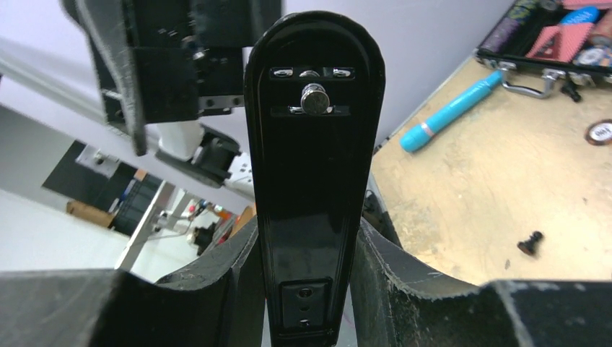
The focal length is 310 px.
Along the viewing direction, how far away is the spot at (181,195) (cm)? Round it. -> 129 cm
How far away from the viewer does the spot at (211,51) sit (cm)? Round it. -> 23 cm
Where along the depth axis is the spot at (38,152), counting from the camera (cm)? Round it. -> 278 cm
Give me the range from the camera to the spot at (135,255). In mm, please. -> 1207 mm
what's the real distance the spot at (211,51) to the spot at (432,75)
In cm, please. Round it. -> 67 cm
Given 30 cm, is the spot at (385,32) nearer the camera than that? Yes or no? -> no
